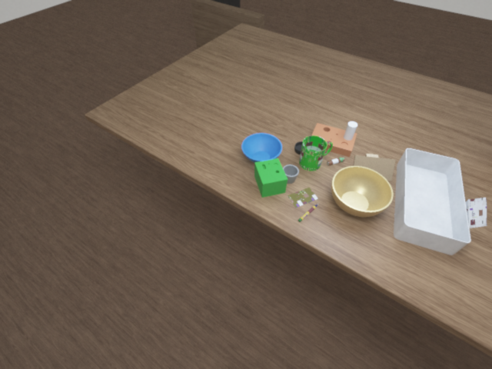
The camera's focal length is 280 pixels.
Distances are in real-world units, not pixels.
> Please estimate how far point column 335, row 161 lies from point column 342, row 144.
9.0 cm
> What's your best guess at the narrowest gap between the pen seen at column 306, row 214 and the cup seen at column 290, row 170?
11.2 cm
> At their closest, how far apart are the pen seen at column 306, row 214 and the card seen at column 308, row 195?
2.0 cm
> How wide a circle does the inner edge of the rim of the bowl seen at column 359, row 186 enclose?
17.1 cm
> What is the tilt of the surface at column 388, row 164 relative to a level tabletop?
48 degrees
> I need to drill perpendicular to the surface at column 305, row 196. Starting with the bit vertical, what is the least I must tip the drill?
0 degrees
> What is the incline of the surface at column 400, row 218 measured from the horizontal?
90 degrees
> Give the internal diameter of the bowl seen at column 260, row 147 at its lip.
13.5 cm
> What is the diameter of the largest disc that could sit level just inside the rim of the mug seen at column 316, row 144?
7.9 cm
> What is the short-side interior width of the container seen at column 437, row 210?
16.2 cm
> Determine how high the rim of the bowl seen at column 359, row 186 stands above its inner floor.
7.5 cm
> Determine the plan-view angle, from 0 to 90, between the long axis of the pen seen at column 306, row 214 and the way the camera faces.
47 degrees
